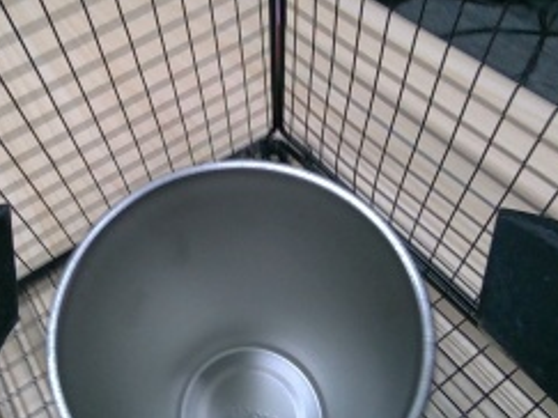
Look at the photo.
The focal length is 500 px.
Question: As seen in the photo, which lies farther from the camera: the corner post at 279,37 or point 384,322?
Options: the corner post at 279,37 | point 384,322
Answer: the corner post at 279,37

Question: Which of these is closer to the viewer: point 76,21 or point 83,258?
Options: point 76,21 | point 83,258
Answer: point 83,258

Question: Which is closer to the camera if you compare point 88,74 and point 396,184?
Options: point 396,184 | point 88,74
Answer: point 396,184

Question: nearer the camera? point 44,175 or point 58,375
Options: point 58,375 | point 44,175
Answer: point 58,375

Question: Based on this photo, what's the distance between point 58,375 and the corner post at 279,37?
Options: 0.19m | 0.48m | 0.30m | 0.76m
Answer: 0.19m

